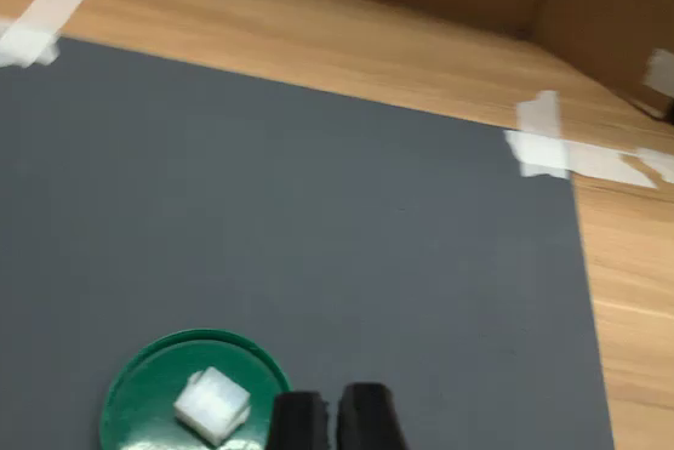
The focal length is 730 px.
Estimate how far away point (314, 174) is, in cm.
46.5
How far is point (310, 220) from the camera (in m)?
0.437
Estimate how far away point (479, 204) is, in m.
0.466
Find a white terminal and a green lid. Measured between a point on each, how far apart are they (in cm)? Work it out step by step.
White terminal: pixel (212, 404), depth ≈ 32.9 cm
Green lid: pixel (137, 416), depth ≈ 33.5 cm
Difference across the image ≈ 3.5 cm
Depth difference = 33.5 − 32.9 = 0.6 cm
Distance = √(difference across the image² + depth difference²) = √(3.5² + 0.6²) = 3.6 cm
